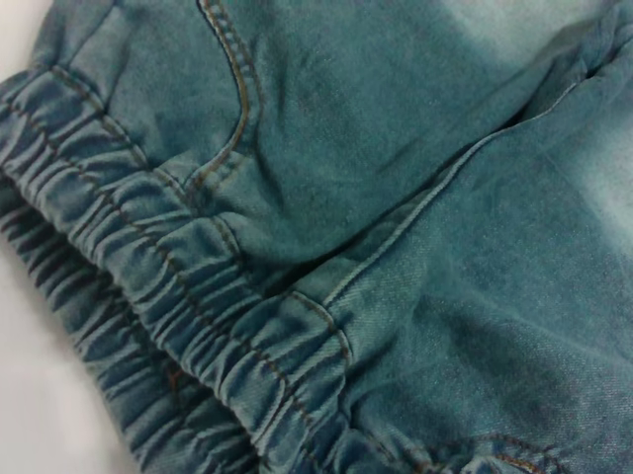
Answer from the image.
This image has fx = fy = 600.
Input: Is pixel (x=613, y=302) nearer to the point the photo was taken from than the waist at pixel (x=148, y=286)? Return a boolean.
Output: false
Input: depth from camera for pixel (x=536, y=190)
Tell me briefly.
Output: Somewhere near 11.9 in.
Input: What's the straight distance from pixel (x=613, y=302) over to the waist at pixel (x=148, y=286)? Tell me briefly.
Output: 8.8 in or so.
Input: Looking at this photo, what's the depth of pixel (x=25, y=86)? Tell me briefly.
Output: Depth: 7.7 in.
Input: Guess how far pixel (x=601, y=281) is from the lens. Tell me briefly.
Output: Pixel (x=601, y=281) sits about 11.7 in away.
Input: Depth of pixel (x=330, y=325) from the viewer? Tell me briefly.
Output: Around 8.0 in.
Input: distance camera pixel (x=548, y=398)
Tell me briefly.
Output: About 9.7 in.
